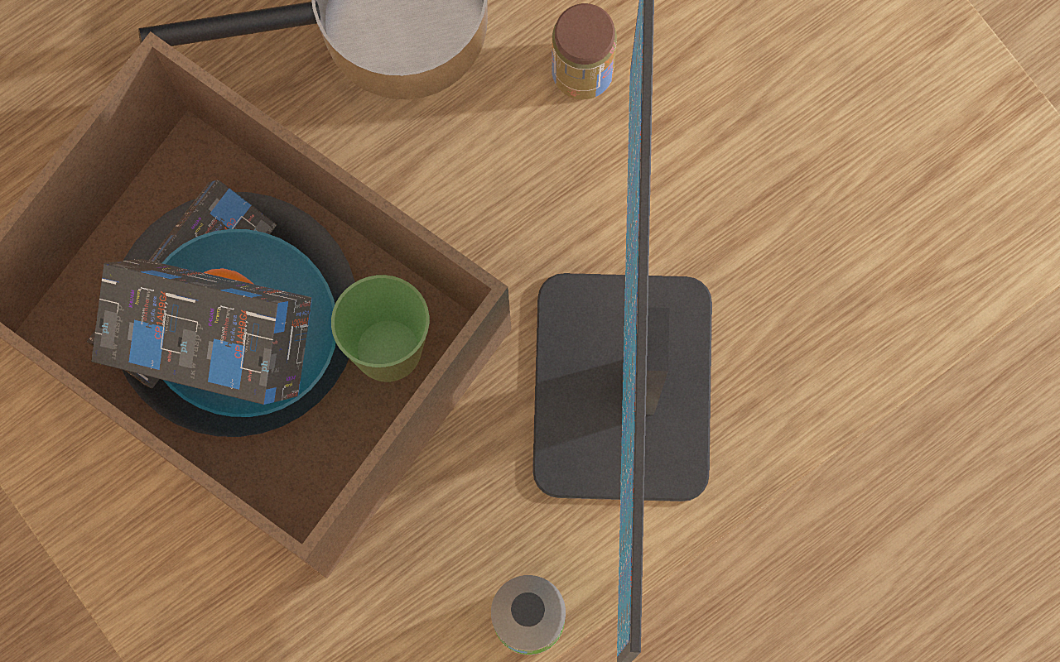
Distance (the cup at (381, 326), the jar at (583, 51)) = 32 cm.
3D dist the box at (201, 330) to the monitor at (596, 370) = 42 cm.
the jar at (583, 51) depth estimate = 225 cm.
camera range to the monitor at (596, 370) = 233 cm.
camera range to point (495, 12) = 240 cm.
the box at (201, 330) camera range = 210 cm.
estimated depth of the cup at (381, 326) = 230 cm.
